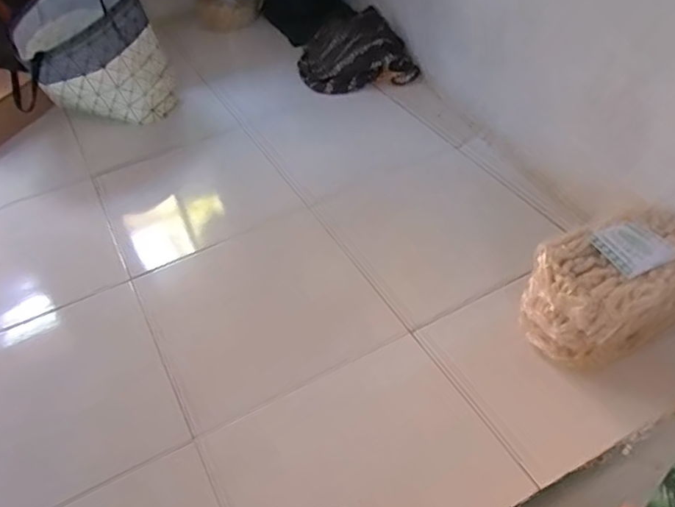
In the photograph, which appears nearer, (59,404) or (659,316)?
(659,316)

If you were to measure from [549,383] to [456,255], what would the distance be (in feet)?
1.568

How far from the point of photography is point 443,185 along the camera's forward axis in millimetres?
1336

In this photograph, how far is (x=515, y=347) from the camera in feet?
2.950

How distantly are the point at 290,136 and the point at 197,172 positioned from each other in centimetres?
26.9

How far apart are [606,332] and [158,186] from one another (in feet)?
3.598

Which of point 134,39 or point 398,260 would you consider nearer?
point 398,260

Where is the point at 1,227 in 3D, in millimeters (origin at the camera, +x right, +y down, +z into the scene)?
(-846, -67, 1422)

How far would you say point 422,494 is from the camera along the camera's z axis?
863 millimetres

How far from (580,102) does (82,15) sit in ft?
4.460

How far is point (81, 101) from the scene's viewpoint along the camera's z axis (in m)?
1.486

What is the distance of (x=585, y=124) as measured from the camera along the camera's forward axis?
1094mm

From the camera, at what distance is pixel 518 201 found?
131.2 centimetres

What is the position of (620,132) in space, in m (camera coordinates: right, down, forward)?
(0.492, -0.210, 0.992)

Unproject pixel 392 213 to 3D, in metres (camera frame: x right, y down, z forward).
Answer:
(0.126, -0.091, 1.304)

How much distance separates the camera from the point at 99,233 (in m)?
1.475

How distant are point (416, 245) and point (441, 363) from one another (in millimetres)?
471

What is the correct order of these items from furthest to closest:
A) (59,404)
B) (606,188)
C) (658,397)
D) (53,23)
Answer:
(59,404) → (53,23) → (606,188) → (658,397)

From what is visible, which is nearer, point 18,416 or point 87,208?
point 87,208

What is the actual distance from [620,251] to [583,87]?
1.316ft

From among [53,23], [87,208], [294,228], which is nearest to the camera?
[294,228]

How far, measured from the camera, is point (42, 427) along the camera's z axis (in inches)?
73.83

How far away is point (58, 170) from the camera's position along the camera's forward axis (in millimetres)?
1369
